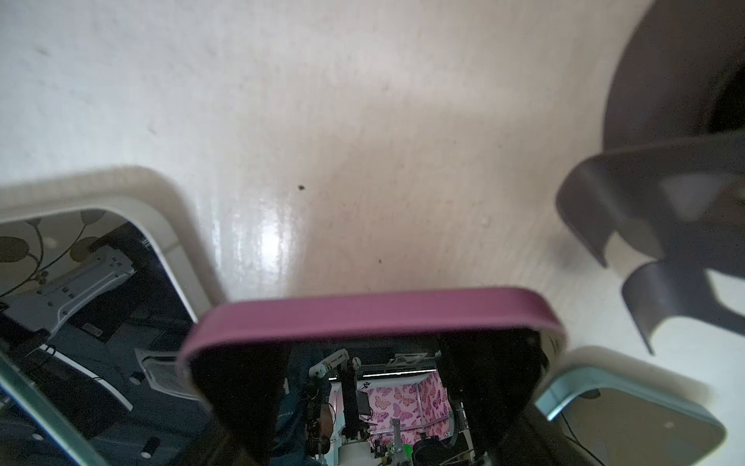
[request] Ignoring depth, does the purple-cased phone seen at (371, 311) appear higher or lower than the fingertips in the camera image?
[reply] higher
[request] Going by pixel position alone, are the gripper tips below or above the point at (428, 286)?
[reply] below
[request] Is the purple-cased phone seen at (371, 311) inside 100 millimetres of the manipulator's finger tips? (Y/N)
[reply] Y
